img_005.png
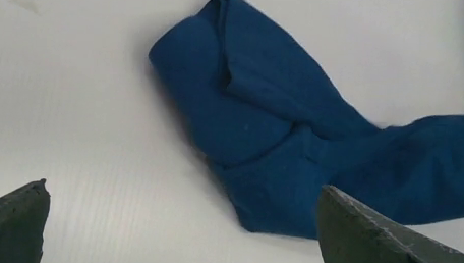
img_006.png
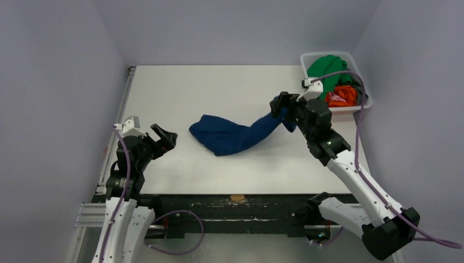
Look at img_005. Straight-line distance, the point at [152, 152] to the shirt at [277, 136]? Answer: About 0.113 m, straight-line.
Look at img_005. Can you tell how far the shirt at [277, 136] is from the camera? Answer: Roughly 0.390 m.
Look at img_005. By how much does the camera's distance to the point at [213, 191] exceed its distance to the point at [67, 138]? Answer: Something like 0.069 m.
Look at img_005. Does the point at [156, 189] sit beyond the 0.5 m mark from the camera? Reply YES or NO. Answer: NO.
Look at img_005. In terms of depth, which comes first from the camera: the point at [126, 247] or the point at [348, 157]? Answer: The point at [126, 247] is closest.
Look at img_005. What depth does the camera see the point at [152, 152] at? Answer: Around 0.344 m.
